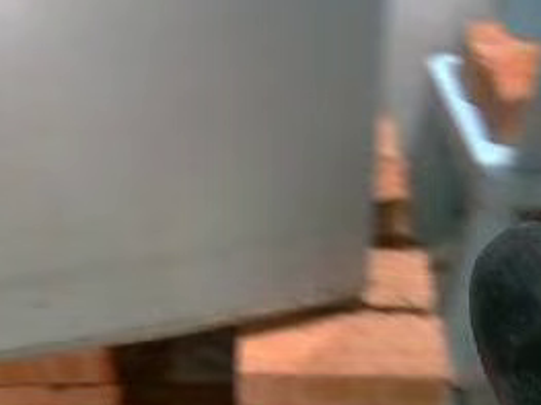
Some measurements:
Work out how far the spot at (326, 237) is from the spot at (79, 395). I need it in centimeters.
34.2 cm
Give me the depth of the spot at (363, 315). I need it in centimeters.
88.4 cm
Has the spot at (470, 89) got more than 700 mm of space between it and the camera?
yes
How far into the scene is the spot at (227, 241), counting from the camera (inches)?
31.6 in
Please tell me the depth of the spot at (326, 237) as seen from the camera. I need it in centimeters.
82.5 cm
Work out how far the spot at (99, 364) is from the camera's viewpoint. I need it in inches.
36.2 in
